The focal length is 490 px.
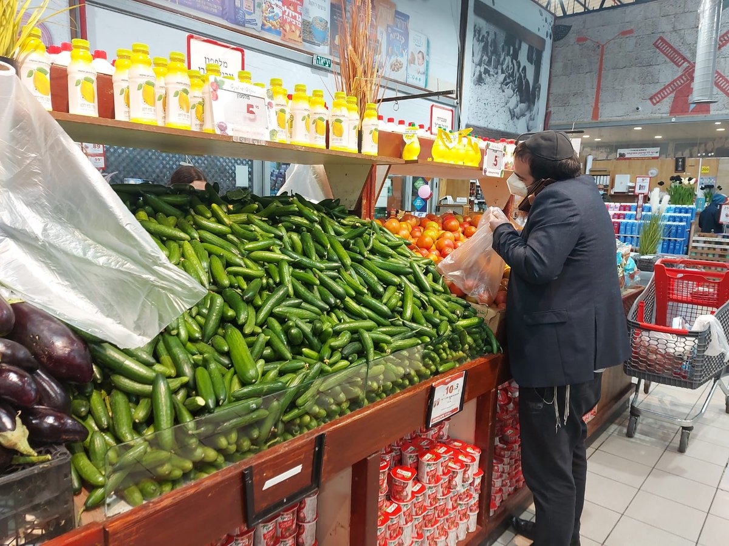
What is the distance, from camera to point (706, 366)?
2965 mm

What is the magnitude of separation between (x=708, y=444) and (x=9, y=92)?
14.1 feet

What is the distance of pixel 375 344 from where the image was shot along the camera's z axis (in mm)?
1723

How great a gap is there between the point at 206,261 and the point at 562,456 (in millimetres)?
1604

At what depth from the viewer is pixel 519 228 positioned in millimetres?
2799

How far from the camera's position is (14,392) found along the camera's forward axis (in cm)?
92

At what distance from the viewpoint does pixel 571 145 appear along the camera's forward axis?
193cm

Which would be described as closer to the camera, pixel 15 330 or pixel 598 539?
pixel 15 330

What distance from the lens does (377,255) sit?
2.32m

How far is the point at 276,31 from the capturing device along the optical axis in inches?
200

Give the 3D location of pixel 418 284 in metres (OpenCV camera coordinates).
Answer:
(0.24, 0.05, 2.22)

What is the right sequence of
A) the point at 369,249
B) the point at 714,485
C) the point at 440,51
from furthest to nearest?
1. the point at 440,51
2. the point at 714,485
3. the point at 369,249

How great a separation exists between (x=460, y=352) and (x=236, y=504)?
1.10 m

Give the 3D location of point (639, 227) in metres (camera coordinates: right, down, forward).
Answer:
(4.36, -0.73, 7.75)

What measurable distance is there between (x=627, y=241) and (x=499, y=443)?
21.5ft

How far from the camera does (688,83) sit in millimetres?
9297

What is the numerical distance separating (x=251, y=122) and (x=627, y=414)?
12.1ft

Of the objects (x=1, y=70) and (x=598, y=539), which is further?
(x=598, y=539)

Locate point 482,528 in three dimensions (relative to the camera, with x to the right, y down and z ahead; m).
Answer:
(0.56, 1.22, 2.33)

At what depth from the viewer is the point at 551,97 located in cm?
1089

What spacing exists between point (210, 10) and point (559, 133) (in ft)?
12.5

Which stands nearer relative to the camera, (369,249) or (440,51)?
(369,249)

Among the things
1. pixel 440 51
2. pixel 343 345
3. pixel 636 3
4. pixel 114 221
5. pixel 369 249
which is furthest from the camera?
pixel 636 3
